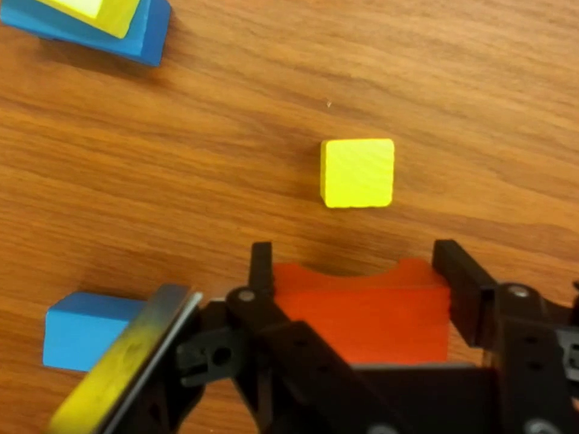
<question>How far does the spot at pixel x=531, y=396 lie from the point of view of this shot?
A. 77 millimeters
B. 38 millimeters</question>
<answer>A</answer>
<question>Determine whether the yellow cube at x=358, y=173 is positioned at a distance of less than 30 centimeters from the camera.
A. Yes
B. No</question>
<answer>A</answer>
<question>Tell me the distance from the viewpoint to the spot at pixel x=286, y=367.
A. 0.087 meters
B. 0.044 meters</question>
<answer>A</answer>
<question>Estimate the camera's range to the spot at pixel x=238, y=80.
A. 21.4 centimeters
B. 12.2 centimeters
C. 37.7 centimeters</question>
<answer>A</answer>
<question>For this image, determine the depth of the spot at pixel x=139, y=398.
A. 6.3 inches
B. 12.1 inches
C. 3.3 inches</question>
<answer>C</answer>
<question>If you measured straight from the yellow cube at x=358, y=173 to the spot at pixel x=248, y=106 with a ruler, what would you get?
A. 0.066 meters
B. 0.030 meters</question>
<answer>A</answer>
